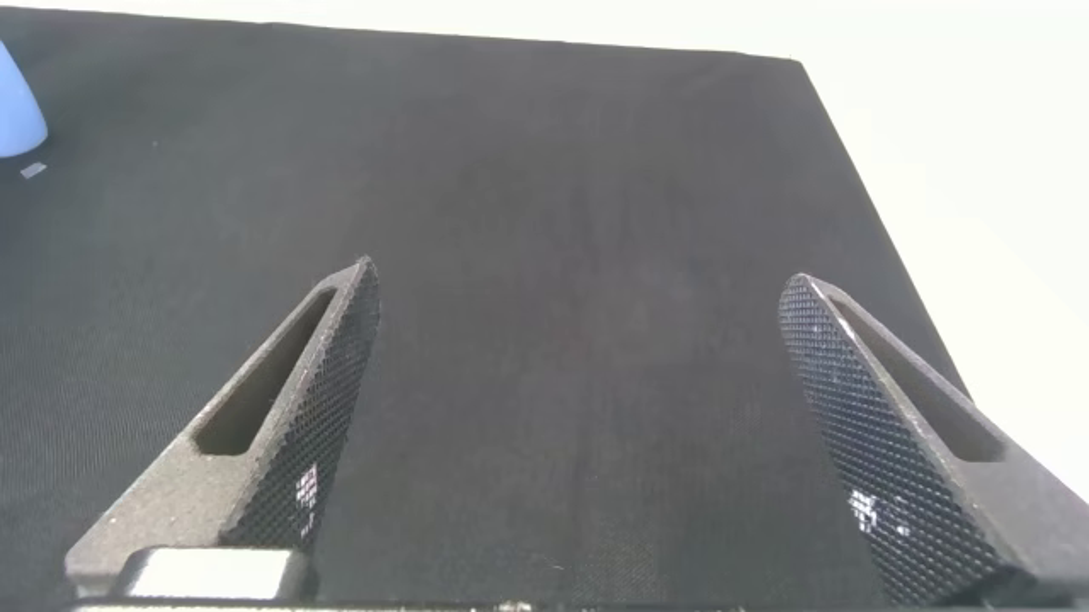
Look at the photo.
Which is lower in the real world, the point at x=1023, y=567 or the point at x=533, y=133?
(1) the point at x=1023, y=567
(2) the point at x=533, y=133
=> 2
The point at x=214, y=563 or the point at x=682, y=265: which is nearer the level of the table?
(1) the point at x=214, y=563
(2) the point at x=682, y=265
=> 2
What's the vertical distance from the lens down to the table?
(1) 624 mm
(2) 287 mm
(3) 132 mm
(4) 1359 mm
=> 2
